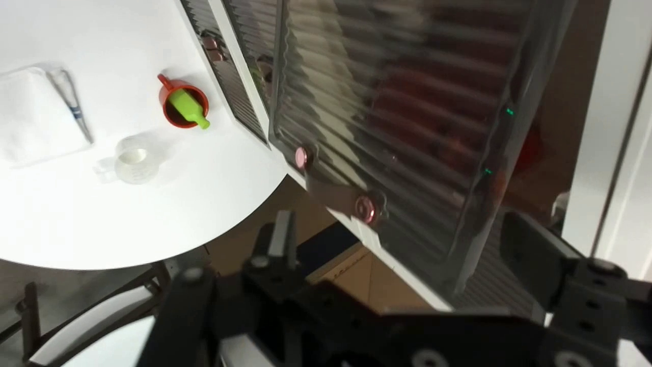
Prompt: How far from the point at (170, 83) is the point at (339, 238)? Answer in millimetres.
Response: roughly 862 millimetres

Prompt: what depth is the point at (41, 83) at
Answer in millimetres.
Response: roughly 703 millimetres

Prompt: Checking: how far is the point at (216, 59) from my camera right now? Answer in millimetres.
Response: roughly 746 millimetres

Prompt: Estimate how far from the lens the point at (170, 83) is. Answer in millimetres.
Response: roughly 800 millimetres

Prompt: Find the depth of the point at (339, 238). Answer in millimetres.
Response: roughly 1443 millimetres

